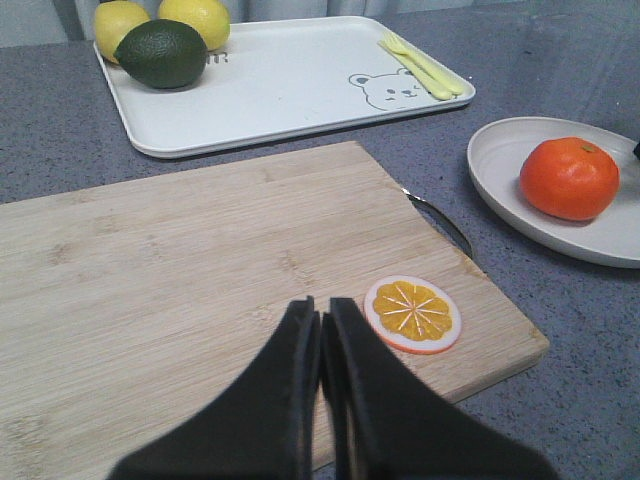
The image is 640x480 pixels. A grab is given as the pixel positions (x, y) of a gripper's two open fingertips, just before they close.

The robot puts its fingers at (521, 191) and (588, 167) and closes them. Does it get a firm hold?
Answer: Yes

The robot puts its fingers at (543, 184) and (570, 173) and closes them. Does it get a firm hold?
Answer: No

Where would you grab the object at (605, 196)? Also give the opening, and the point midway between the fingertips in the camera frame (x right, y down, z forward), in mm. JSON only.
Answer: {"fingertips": [[519, 155], [619, 210]], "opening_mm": 88, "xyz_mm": [201, -30, 403]}

